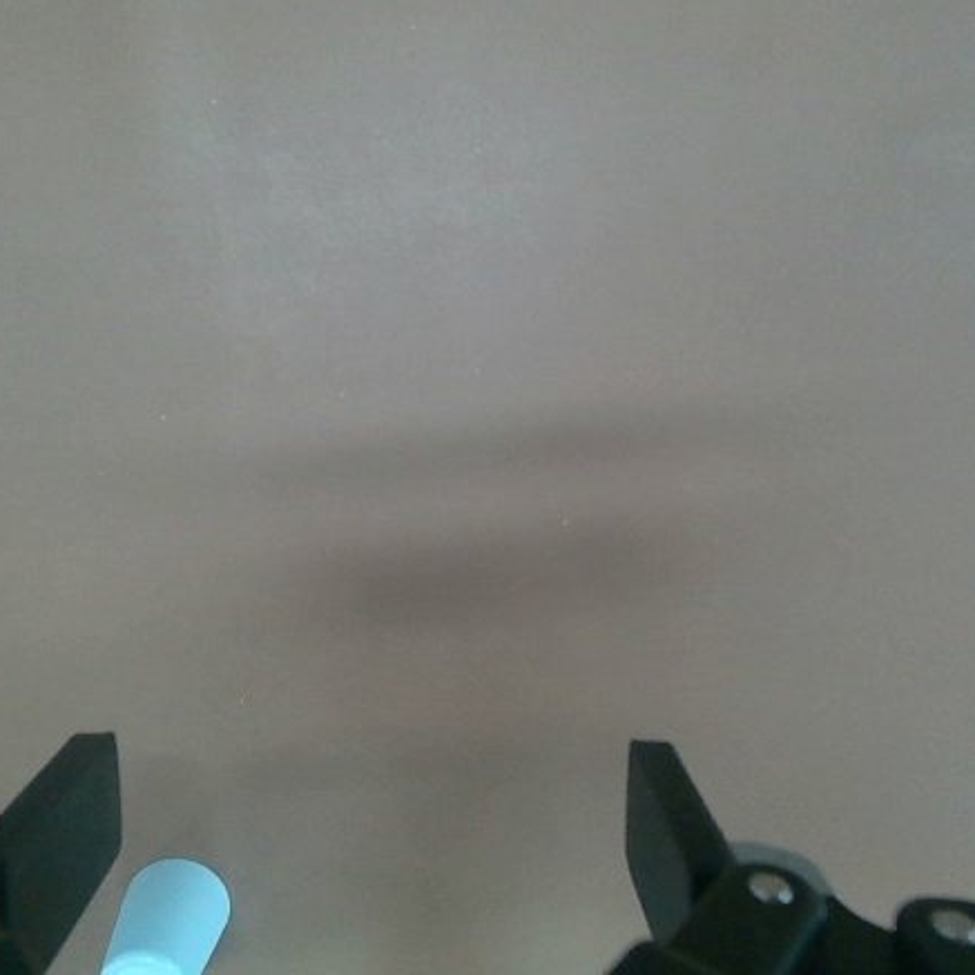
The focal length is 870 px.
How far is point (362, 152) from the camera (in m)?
0.542
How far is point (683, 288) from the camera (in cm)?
55.9
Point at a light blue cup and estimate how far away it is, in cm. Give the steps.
Location: (172, 918)
Edge pixels: (122, 910), (218, 939)
Size in pixels = √((218 − 122)² + (939 − 910)²) = 100 px
Actual size ≈ 6.9 cm
Depth = focal length × actual size / size in pixels = 870 × 6.9 / 100 = 60.0 cm
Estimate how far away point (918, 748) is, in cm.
61.5
